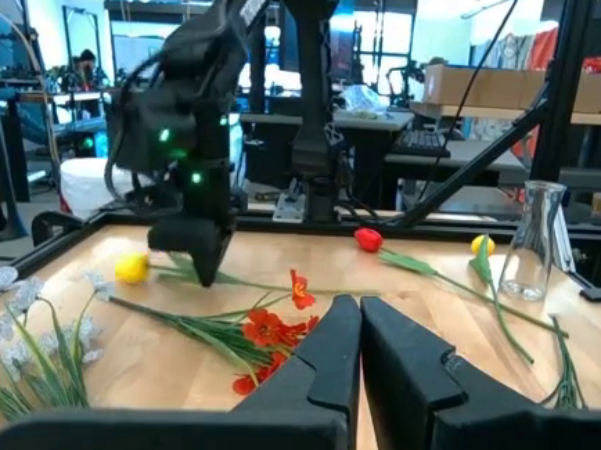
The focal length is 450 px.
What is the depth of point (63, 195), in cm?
228.8
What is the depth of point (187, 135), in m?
0.42
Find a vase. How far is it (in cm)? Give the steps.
Pixel: (528, 258)
Endpoints: (514, 236), (553, 244)
Size in pixels = √((553 − 514)² + (244 − 236)²) = 40 px
Physical size ≈ 4.8 cm
Depth = focal length × physical size ÷ size in pixels = 450 × 4.8 ÷ 40 = 54.0 cm
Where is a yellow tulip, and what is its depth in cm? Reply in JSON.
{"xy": [130, 267], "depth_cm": 54.5}
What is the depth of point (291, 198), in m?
0.85
